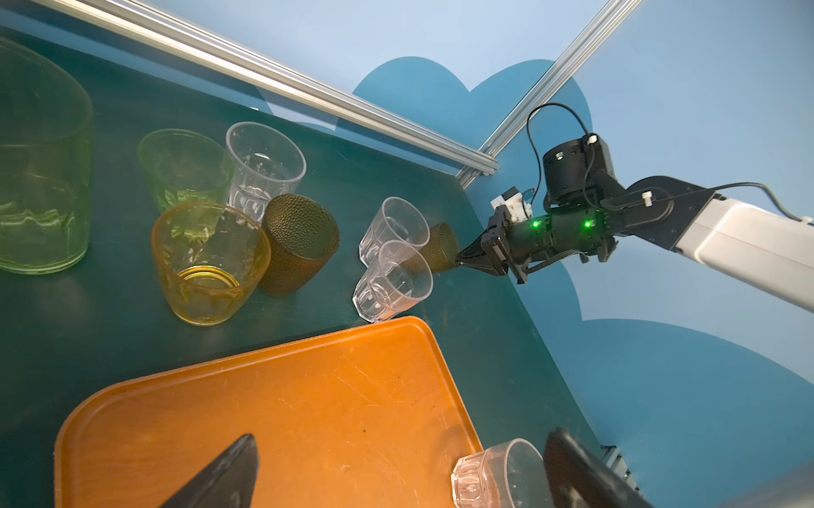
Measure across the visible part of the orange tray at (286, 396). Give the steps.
Physical size ~ 39.5 cm
Edges: (73, 412), (466, 412)
Apparent size = 466 - 73 = 393 px
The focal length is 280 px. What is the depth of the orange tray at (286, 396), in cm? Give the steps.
Distance from the camera = focal length * physical size / apparent size = 280 * 39.5 / 393 = 28.1 cm
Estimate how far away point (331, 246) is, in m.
0.295
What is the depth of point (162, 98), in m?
0.375
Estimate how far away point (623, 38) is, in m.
0.562
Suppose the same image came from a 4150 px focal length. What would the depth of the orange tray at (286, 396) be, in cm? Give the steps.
Distance from the camera = focal length * physical size / apparent size = 4150 * 39.5 / 393 = 417.1 cm
